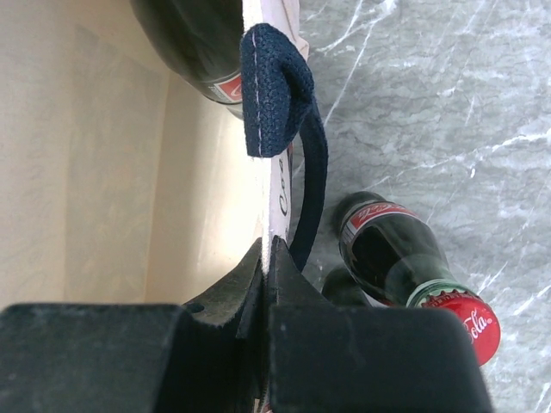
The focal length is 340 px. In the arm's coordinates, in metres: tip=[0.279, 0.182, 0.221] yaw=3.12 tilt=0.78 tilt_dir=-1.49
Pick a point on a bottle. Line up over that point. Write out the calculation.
Bottle: pixel (393, 255)
Going straight down, the gripper lands at: (300, 202)
Gap right in the picture ≈ 0.058 m
Gap up in the picture ≈ -0.010 m
Picture right, in the arm's axes = (cos(yaw), sin(yaw)) = (cos(3.12), sin(3.12)) = (-1.000, 0.022)
Picture up, in the arm's axes = (-sin(yaw), cos(yaw)) = (-0.022, -1.000)
Move = gap right · picture right + gap up · picture up = 0.058 · (-1.000, 0.022) + (-0.010) · (-0.022, -1.000) = (-0.058, 0.011) m
Target = tip + move = (0.279, 0.182) + (-0.058, 0.011) = (0.221, 0.193) m
Distance to move = √((-0.058)² + 0.011²) = 0.059 m
Lined up before the move (within 0.02 m)? 0.059 ≥ 0.02, so no
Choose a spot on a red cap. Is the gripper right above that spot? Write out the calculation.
Red cap: pixel (479, 320)
Going straight down, the gripper lands at: (300, 202)
Gap right in the picture ≈ 0.074 m
Gap up in the picture ≈ -0.016 m
Picture right, in the arm's axes = (cos(yaw), sin(yaw)) = (cos(3.12), sin(3.12)) = (-1.000, 0.022)
Picture up, in the arm's axes = (-sin(yaw), cos(yaw)) = (-0.022, -1.000)
Move = gap right · picture right + gap up · picture up = 0.074 · (-1.000, 0.022) + (-0.016) · (-0.022, -1.000) = (-0.074, 0.018) m
Target = tip + move = (0.279, 0.182) + (-0.074, 0.018) = (0.205, 0.200) m
Distance to move = √((-0.074)² + 0.018²) = 0.076 m
Lined up (within 0.02 m)? 0.076 ≥ 0.02, so no
